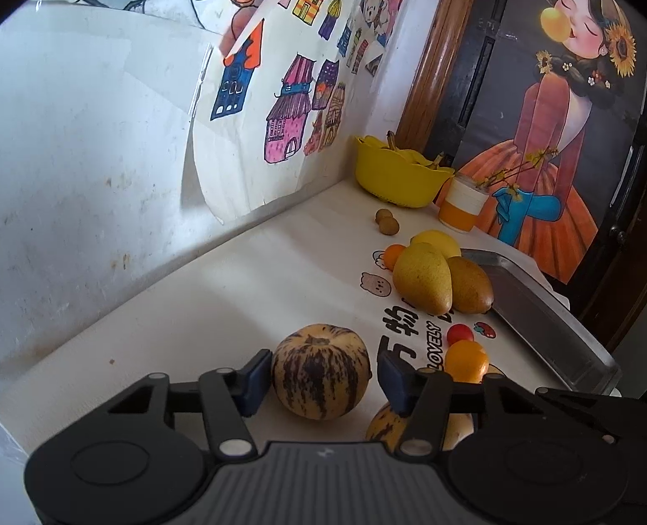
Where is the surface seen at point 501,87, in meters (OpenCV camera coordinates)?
(0.521, -0.527, 0.692)

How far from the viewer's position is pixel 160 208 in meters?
0.172

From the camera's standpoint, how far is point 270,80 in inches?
8.46

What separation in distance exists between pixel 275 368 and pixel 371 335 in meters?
0.110

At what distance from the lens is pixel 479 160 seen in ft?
2.650

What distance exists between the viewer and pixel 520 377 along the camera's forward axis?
0.227 metres

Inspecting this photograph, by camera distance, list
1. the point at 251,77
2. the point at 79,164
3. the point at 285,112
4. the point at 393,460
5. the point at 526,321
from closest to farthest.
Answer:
1. the point at 393,460
2. the point at 79,164
3. the point at 251,77
4. the point at 285,112
5. the point at 526,321

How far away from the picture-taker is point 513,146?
753mm

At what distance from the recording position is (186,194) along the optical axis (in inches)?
7.54

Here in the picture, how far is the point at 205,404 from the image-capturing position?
7.4 cm

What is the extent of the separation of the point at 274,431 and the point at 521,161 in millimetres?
973

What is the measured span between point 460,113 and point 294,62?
732mm

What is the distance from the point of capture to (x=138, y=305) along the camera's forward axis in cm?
14.6

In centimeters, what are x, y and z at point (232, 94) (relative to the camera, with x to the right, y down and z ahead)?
(-6.2, -11.7, 18.4)

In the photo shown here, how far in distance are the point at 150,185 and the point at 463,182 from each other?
534 millimetres

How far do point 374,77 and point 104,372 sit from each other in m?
0.627

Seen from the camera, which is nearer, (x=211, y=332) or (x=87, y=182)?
(x=87, y=182)

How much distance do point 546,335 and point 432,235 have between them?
0.199 metres

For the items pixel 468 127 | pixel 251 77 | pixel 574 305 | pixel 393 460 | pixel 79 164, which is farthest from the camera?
pixel 574 305

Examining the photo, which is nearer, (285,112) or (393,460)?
(393,460)

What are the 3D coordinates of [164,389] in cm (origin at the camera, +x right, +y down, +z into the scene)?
(-4.8, 3.8, 7.9)

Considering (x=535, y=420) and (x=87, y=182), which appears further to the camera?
(x=87, y=182)

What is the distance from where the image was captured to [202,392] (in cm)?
8.1
